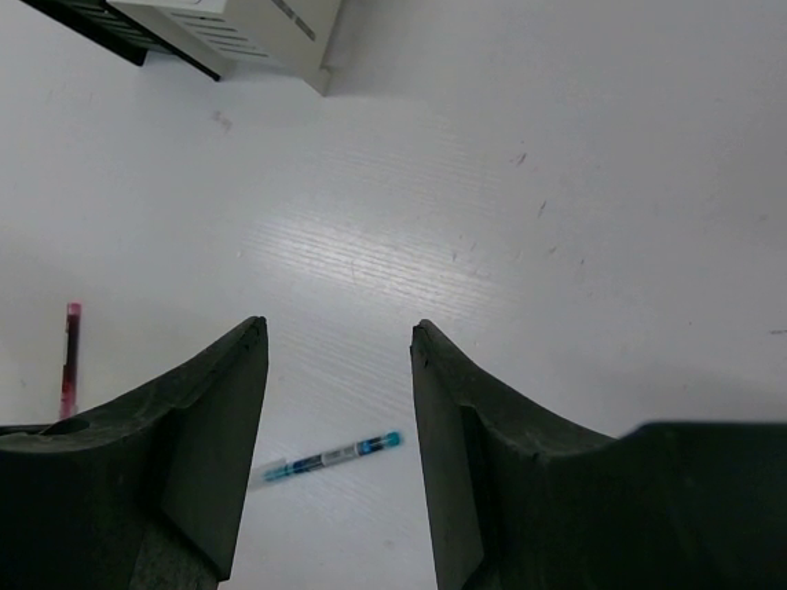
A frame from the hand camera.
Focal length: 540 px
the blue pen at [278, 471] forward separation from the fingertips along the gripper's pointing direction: 0.060 m
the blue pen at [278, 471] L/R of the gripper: left
